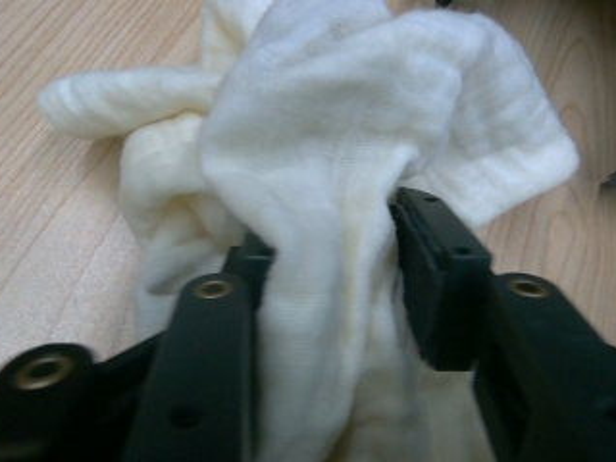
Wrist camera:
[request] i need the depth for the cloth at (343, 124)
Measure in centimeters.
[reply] 9.9 centimeters.
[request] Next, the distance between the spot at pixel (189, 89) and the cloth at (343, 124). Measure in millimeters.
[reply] 37 millimeters.
